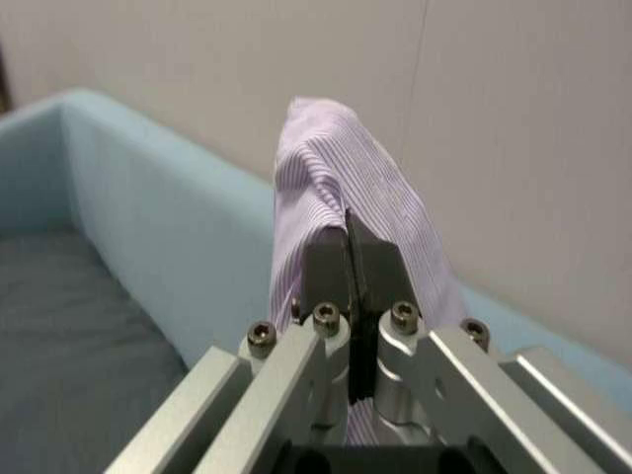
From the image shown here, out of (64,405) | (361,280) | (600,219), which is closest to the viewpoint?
(361,280)

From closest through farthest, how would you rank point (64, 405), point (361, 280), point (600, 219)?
point (361, 280) → point (600, 219) → point (64, 405)

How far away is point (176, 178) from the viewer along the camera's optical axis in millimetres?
689

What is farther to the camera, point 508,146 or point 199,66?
point 199,66

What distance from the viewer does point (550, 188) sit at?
1.201 feet

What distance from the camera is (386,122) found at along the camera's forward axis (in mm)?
478

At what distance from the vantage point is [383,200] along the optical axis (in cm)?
15.3

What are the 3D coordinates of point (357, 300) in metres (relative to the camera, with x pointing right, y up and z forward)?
(0.015, -0.015, 0.106)

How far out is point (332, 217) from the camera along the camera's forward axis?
136 millimetres

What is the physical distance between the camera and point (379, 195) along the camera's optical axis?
6.01 inches

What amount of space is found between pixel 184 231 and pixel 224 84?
257mm

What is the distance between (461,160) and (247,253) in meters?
0.356

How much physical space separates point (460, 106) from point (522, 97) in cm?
6.8

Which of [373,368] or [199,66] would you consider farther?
[199,66]

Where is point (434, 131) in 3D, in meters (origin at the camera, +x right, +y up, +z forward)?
(0.167, 0.110, 0.437)

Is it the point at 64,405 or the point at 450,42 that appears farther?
the point at 64,405

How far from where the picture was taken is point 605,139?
12.96 inches

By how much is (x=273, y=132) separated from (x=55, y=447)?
0.592m

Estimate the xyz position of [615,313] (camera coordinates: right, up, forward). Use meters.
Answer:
(0.335, -0.062, 0.350)

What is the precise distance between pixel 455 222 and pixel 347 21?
0.279m

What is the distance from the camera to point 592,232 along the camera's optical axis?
0.349 meters

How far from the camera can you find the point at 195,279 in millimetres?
695

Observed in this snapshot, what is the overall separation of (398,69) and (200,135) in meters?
0.522
